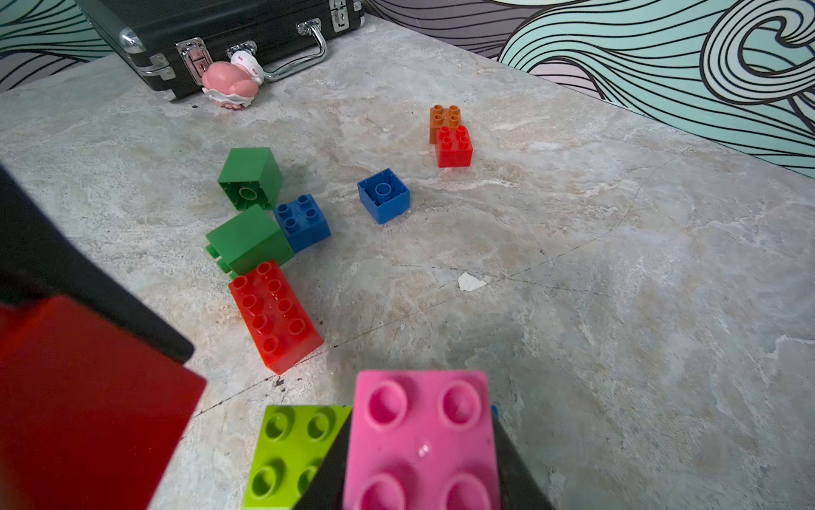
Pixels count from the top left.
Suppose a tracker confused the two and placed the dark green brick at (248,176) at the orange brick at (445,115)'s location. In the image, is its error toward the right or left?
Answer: Right
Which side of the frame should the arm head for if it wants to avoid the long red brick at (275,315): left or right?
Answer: Right
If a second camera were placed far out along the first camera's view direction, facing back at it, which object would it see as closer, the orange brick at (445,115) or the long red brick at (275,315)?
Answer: The orange brick
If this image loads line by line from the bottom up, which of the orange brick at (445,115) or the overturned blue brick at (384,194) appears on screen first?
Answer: The overturned blue brick
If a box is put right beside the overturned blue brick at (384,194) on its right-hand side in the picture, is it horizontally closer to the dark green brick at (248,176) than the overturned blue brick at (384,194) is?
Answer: No
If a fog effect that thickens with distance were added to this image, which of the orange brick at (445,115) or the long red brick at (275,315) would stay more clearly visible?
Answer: The long red brick
